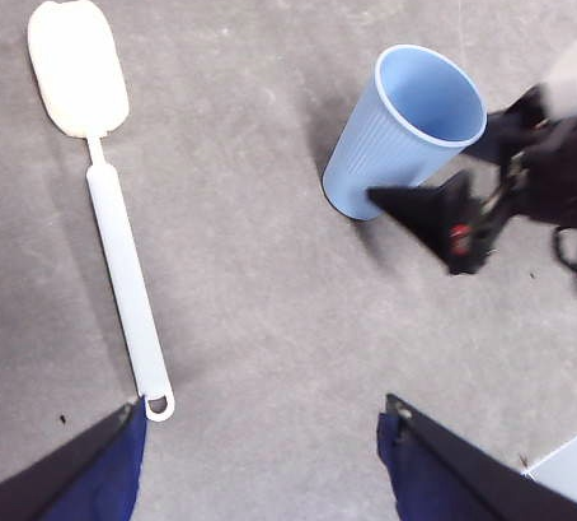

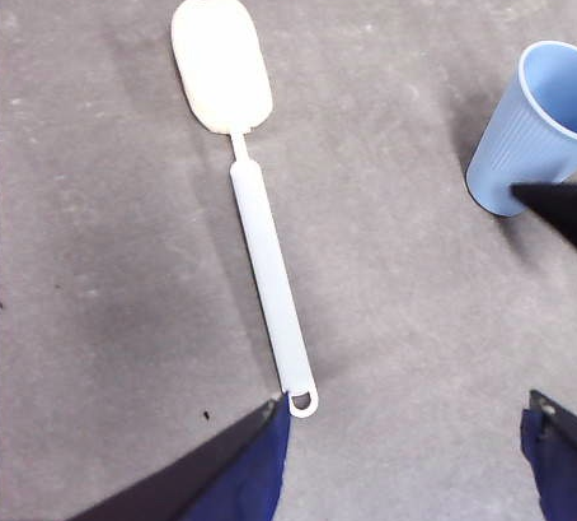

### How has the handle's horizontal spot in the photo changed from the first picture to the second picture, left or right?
right

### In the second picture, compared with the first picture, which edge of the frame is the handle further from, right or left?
left

